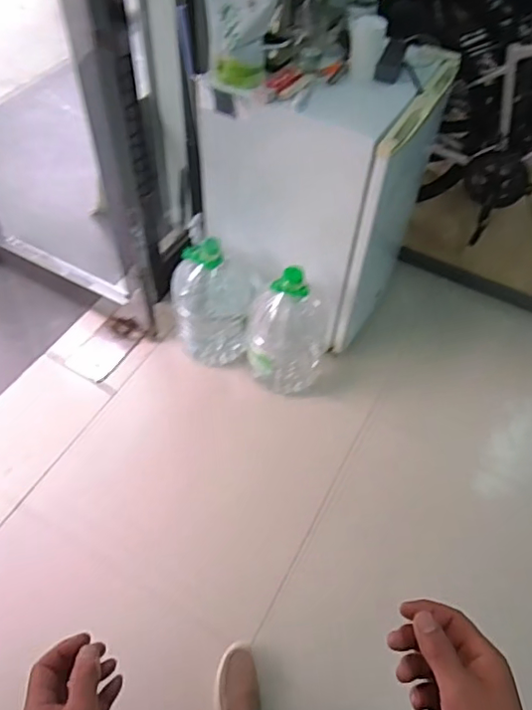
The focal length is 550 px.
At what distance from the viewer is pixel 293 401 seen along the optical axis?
1.787 m

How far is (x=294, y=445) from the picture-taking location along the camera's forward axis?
171.5 cm

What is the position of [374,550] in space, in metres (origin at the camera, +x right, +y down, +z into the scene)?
(0.314, 0.566, 1.640)

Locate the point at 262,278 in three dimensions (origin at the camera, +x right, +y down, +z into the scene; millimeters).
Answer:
(-13, -238, 1717)

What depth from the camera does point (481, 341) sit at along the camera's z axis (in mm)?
2028

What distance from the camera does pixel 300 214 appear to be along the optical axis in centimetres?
157.8

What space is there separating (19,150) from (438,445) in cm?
215.3

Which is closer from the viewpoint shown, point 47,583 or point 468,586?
point 47,583

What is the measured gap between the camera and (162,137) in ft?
6.030

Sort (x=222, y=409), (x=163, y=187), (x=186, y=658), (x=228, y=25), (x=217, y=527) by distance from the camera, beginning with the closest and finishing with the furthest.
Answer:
(x=228, y=25), (x=186, y=658), (x=217, y=527), (x=222, y=409), (x=163, y=187)

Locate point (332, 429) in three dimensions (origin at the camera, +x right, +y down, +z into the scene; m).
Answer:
(0.216, 0.240, 1.821)

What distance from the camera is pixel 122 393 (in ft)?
5.829

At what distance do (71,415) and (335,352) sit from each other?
2.825ft

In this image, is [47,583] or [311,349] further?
[311,349]

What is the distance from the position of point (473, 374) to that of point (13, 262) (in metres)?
1.697

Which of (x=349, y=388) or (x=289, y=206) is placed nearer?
(x=289, y=206)

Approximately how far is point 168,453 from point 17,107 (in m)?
1.727

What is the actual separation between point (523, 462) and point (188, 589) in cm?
122.6

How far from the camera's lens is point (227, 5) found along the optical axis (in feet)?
3.815

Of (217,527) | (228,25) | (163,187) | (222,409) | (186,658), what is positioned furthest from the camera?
(163,187)

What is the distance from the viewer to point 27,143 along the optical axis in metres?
2.428

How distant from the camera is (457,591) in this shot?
1766 mm

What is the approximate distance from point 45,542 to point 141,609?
0.320 meters
